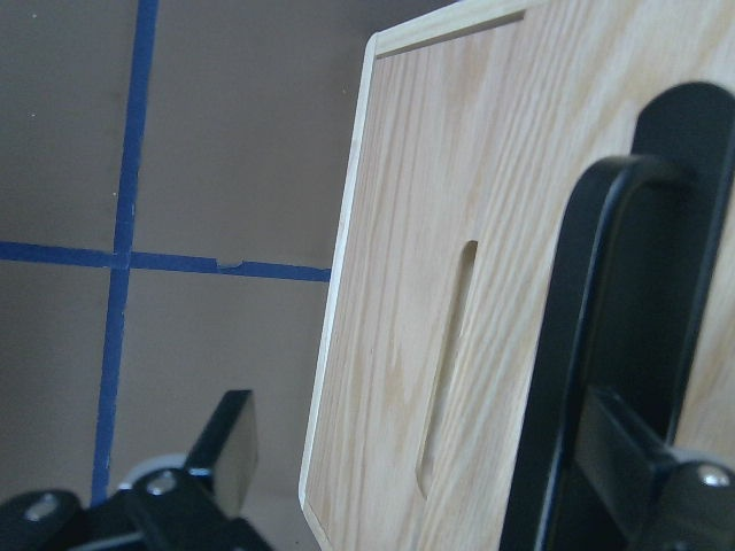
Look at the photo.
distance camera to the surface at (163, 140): 12.2 inches
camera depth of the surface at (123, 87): 11.6 inches
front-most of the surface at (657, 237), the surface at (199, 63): the surface at (657, 237)
